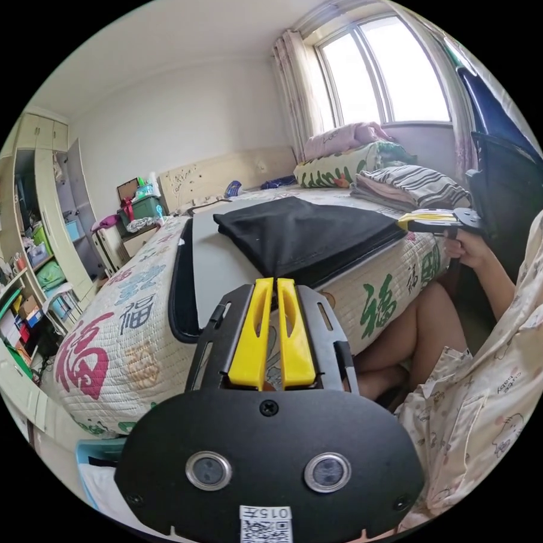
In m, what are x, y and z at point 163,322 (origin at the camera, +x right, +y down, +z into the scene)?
(-0.186, 0.087, 0.247)

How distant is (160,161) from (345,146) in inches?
102.04

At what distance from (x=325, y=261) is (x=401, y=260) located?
240 millimetres

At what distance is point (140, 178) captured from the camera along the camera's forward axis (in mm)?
1830

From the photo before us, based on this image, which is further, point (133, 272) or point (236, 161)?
point (236, 161)

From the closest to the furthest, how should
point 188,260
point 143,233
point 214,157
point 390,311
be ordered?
point 390,311, point 188,260, point 143,233, point 214,157

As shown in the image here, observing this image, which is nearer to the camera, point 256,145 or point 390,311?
point 390,311

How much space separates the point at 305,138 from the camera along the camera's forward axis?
80.09 inches

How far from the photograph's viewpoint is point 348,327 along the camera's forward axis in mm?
290

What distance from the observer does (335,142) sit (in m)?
1.217

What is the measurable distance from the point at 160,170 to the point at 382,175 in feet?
9.486

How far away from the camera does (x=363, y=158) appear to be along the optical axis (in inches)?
37.04

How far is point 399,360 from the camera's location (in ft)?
1.423

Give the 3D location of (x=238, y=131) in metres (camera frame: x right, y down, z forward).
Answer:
(-0.560, -2.357, 2.235)

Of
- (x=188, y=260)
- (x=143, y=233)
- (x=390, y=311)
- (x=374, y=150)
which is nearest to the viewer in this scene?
(x=390, y=311)

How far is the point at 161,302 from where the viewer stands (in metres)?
0.296

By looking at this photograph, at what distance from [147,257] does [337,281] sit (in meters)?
0.775

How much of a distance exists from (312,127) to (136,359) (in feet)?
9.026

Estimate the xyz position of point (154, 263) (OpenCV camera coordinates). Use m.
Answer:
(-0.428, -0.031, 0.529)

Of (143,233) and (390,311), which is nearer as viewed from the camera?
(390,311)

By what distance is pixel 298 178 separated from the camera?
69.24 inches

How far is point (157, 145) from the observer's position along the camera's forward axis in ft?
5.966
